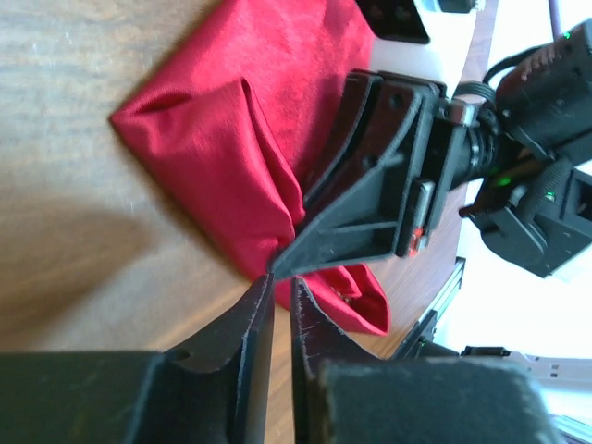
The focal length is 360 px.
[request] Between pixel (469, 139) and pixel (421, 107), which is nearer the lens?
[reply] Pixel (421, 107).
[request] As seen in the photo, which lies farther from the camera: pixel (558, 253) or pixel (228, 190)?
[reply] Pixel (558, 253).
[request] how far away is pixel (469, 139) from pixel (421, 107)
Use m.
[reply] Approximately 0.062 metres.
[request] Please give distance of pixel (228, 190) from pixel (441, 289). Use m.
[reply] Approximately 0.605 metres.
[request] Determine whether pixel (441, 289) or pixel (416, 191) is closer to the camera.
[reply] Pixel (416, 191).
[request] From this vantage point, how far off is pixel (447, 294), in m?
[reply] Approximately 0.711 metres.
